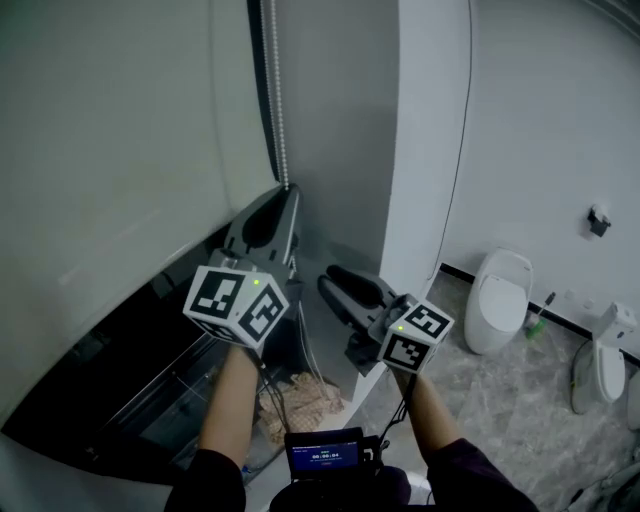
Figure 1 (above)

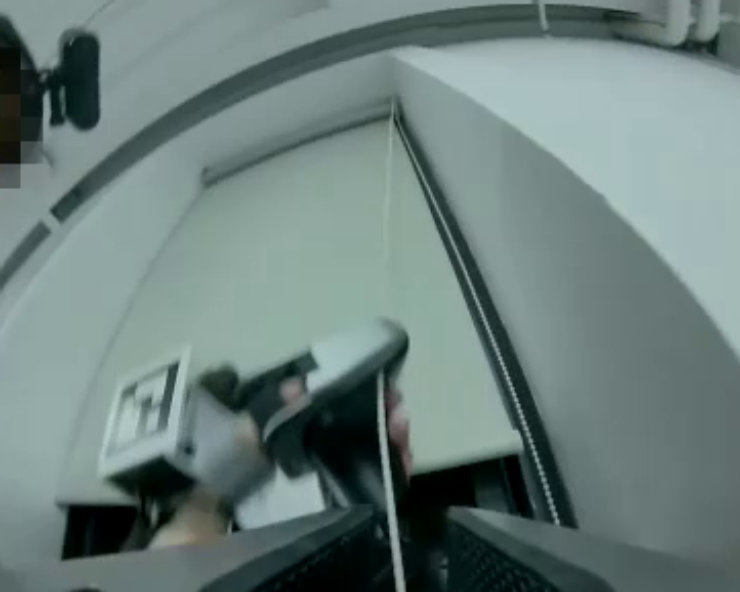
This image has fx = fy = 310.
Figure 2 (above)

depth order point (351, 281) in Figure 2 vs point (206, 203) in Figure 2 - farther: point (206, 203) in Figure 2
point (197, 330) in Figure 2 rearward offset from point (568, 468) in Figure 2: 30.9cm
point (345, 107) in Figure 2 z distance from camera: 104.9cm
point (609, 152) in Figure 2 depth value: 14.1cm
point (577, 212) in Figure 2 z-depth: 13.7cm
